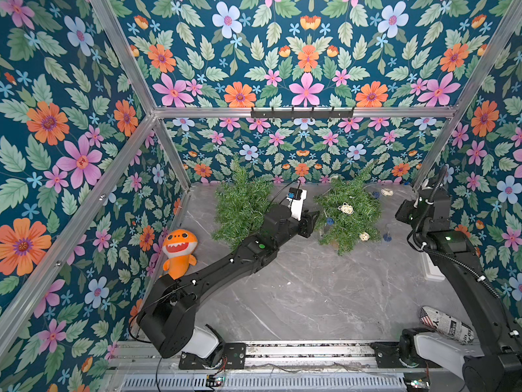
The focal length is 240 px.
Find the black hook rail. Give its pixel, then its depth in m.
(292, 114), 0.929 m
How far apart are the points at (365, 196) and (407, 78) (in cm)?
48.9
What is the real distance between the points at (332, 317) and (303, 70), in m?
0.867
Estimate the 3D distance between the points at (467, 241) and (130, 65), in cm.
110.5
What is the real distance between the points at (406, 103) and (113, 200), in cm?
110.7
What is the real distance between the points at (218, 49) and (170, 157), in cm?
52.9
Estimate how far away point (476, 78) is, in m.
0.839
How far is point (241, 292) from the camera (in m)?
0.892
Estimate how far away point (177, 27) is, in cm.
74.1
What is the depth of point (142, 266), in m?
0.922
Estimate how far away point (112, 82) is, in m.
0.762
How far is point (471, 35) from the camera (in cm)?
76.7
